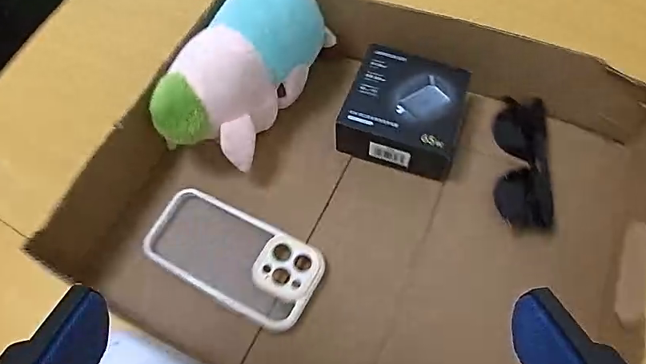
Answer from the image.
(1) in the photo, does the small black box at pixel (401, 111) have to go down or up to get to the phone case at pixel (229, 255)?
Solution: down
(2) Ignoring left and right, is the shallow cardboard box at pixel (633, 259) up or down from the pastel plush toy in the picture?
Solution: down
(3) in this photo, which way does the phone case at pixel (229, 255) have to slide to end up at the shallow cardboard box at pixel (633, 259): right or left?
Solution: right
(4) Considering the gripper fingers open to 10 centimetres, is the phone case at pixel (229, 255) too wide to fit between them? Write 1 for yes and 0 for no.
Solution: 0
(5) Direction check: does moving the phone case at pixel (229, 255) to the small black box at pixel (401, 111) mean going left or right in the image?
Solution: right
